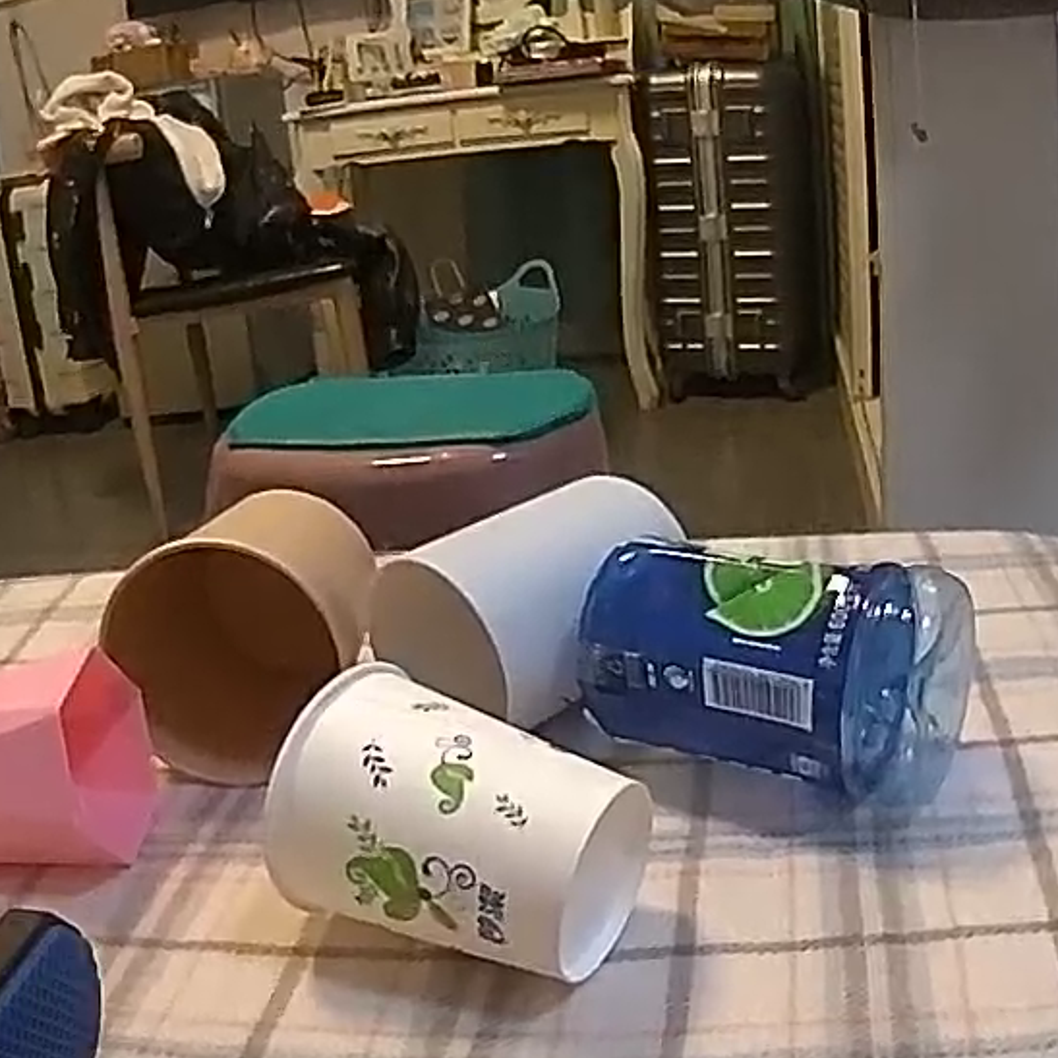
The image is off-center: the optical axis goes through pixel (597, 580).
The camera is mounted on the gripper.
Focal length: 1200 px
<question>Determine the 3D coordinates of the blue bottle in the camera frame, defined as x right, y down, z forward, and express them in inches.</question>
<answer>(2.5, 1.0, 12.8)</answer>
